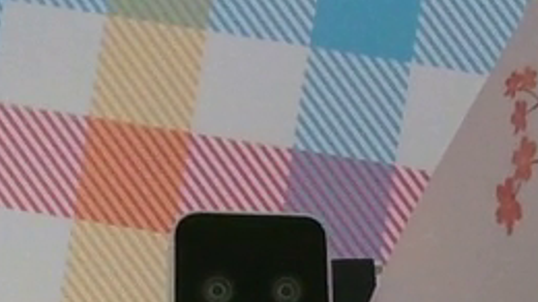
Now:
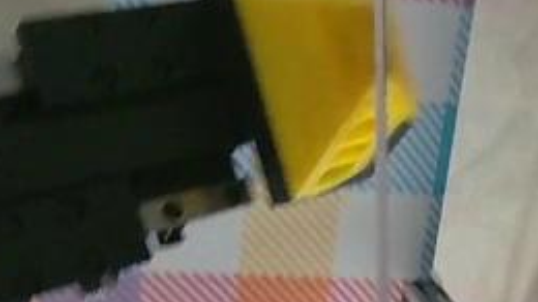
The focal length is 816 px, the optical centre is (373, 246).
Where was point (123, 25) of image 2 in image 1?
moved
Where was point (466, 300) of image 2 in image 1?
out of view
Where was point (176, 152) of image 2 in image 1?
out of view
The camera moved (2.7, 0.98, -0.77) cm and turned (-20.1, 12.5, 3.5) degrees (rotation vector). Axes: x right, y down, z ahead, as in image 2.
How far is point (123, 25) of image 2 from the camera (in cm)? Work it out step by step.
Same point in image 1: it moved, so can't triangulate
Depth by eye ≈ 21.5 cm
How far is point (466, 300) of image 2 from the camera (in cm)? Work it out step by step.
Same point in image 1: out of view, so can't triangulate
Depth by eye ≈ 64.4 cm
